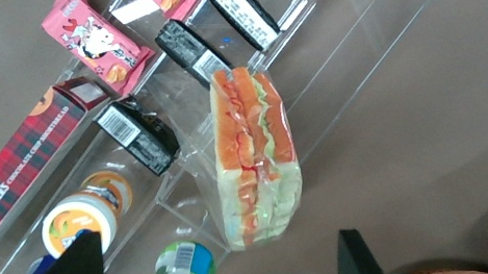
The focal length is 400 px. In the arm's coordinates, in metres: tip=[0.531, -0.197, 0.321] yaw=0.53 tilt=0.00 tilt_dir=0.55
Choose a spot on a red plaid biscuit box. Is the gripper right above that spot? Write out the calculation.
Red plaid biscuit box: pixel (65, 105)
Where the gripper would land: (232, 174)
Offset right in the image ~ -0.157 m
Offset up in the image ~ 0.020 m
Image right, in the arm's axes = (cos(yaw), sin(yaw)) = (cos(0.53), sin(0.53)) = (0.863, 0.506)
Image up, in the arm's axes = (-sin(yaw), cos(yaw)) = (-0.506, 0.863)
Move = offset right * image right + offset up * image up = -0.157 * (0.863, 0.506) + 0.020 * (-0.506, 0.863) = (-0.146, -0.062) m
Target = tip + move = (0.531, -0.197) + (-0.146, -0.062) = (0.385, -0.259) m
Length of the move = sqrt((-0.146)**2 + (-0.062)**2) = 0.159 m
Lined up (within 0.02 m)? 0.159 >= 0.02, so no
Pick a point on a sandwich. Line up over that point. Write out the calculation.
Sandwich: pixel (259, 178)
Where the gripper would land: (232, 174)
Offset right in the image ~ 0.015 m
Offset up in the image ~ -0.003 m
Image right, in the arm's axes = (cos(yaw), sin(yaw)) = (cos(0.53), sin(0.53)) = (0.863, 0.506)
Image up, in the arm's axes = (-sin(yaw), cos(yaw)) = (-0.506, 0.863)
Move = offset right * image right + offset up * image up = 0.015 * (0.863, 0.506) + (-0.003) * (-0.506, 0.863) = (0.014, 0.005) m
Target = tip + move = (0.531, -0.197) + (0.014, 0.005) = (0.545, -0.192) m
Length of the move = sqrt(0.014**2 + 0.005**2) = 0.015 m
Already lined up (within 0.02 m)? 0.015 < 0.02, so yes
